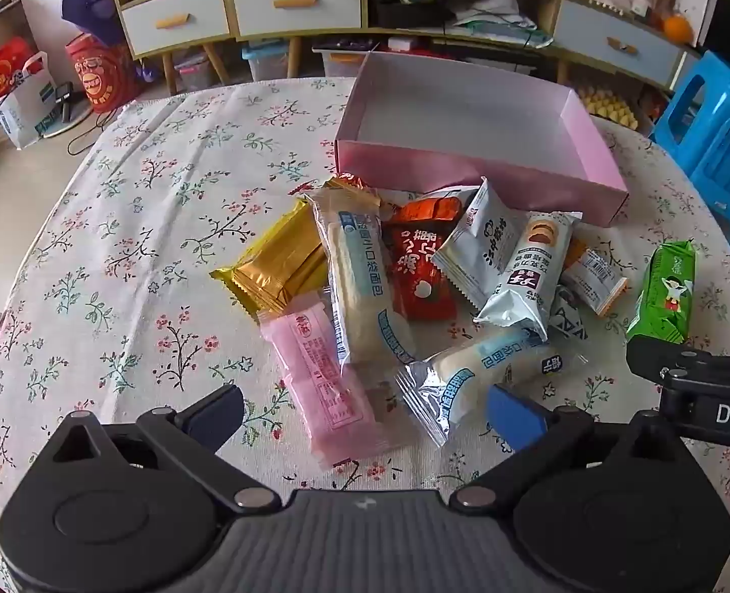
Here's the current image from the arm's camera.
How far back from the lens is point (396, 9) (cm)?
79.5 cm or so.

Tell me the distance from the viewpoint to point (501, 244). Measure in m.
0.244 m or so.

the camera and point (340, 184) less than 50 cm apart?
Yes

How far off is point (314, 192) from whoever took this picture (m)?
It's about 0.231 m away.

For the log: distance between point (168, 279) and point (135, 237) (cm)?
Estimated: 7.0 cm.

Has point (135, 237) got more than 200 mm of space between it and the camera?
Yes

